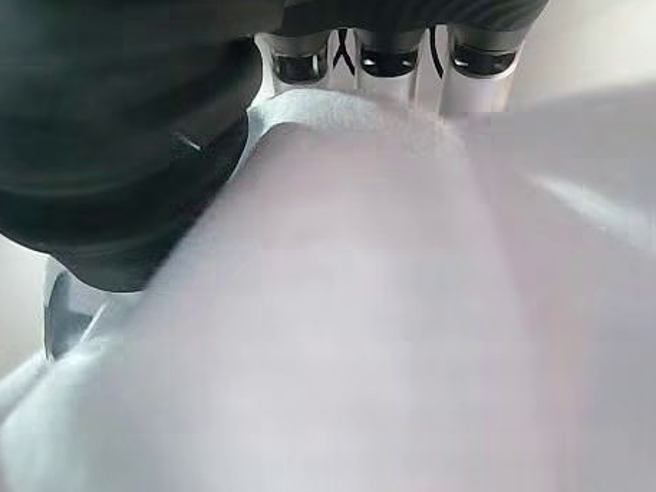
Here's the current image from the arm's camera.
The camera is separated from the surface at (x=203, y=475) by 11 cm.
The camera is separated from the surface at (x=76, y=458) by 12 cm.
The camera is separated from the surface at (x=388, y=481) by 12 cm.
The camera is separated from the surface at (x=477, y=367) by 14 cm.
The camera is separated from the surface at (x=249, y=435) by 12 cm.
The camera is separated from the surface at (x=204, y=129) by 10 cm.
